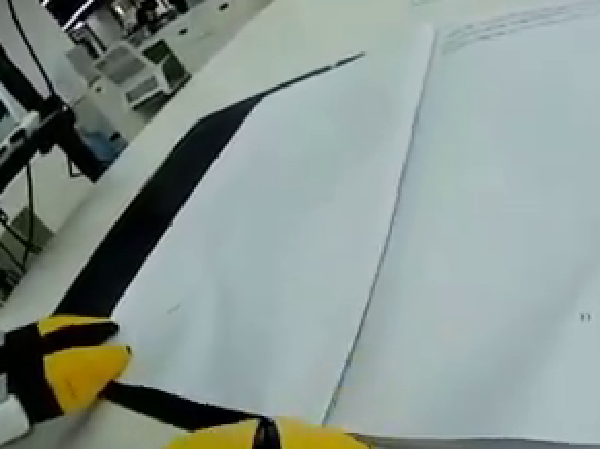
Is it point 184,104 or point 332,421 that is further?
point 184,104

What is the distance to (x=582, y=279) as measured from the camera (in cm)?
10.4

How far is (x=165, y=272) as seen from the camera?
0.829 ft

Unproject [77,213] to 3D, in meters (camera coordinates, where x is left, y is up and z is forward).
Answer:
(0.287, 0.016, 0.513)

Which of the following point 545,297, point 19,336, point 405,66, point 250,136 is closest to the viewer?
point 545,297

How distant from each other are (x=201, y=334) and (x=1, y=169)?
1.249 feet

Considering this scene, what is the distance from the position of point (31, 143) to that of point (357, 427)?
505 millimetres

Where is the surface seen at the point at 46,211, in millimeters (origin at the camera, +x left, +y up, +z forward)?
(1160, 69, 1760)

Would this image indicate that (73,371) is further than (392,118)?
No

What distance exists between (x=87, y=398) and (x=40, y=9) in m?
5.243

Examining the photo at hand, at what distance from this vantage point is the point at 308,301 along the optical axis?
6.44 inches

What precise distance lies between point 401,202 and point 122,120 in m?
3.602

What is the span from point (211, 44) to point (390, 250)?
108.81 inches

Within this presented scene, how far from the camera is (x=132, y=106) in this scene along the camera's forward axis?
10.473ft

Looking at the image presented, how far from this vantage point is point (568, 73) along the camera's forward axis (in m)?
0.170

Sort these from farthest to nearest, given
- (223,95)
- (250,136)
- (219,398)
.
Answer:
(223,95) → (250,136) → (219,398)

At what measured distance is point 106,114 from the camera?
3370 mm

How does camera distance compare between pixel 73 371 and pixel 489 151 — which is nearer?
pixel 489 151

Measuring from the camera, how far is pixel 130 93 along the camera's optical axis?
3.133 m

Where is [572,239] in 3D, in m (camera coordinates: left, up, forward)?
(-0.083, -0.004, 0.114)

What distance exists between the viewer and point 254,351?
15.9 cm

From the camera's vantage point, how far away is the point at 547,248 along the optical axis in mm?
118

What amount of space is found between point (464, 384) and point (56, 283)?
1.250ft
